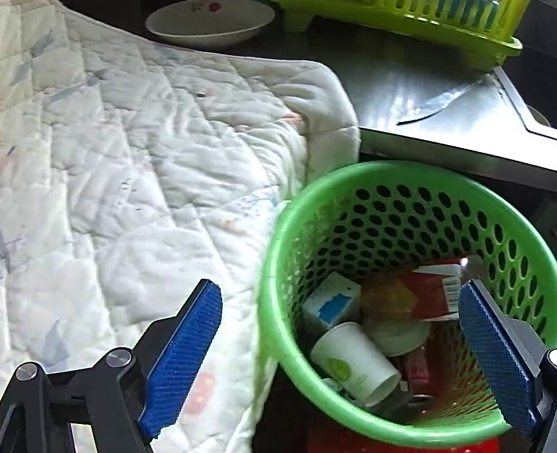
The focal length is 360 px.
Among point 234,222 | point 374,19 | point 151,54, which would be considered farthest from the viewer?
point 374,19

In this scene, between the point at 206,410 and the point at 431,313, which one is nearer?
the point at 206,410

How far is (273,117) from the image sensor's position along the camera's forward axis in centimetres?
30.4

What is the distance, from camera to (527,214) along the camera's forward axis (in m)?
0.380

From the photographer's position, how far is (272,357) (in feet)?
0.822

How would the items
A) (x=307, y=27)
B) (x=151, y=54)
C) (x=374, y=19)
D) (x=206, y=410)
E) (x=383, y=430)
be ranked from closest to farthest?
(x=206, y=410) → (x=383, y=430) → (x=151, y=54) → (x=374, y=19) → (x=307, y=27)

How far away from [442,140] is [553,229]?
0.225 meters

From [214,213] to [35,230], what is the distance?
0.143m

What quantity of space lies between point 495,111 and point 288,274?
1.069 ft

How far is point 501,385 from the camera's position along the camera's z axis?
73 mm

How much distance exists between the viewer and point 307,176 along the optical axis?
0.330 metres

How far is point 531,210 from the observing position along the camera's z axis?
1.230ft

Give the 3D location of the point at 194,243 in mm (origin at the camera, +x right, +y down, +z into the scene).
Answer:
(-54, 11, 226)

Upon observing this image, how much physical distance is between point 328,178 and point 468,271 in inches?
6.60

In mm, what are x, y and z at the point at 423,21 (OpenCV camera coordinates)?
(193, -283, 405)

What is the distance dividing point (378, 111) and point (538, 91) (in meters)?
0.601

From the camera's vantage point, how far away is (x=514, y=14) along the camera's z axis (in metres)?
0.360

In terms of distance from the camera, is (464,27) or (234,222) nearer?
(234,222)

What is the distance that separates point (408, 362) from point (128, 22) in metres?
0.647

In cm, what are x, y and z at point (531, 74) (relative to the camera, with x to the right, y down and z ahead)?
(57.3, -34.4, 61.7)

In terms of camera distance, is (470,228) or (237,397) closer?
(237,397)

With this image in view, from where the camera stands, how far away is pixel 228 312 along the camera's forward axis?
0.204 m

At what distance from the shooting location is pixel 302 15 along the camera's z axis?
452 mm
